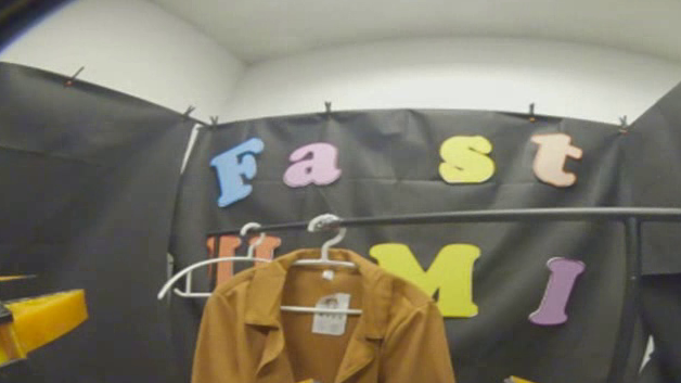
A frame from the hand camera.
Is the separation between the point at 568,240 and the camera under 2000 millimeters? Yep
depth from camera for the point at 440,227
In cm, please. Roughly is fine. Around 100 centimeters
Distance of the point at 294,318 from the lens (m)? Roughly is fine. Around 0.50 meters
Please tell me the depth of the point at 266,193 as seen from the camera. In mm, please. Around 1213 millimeters
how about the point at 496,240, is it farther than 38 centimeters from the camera Yep
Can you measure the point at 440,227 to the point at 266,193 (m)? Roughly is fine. Around 0.64 meters
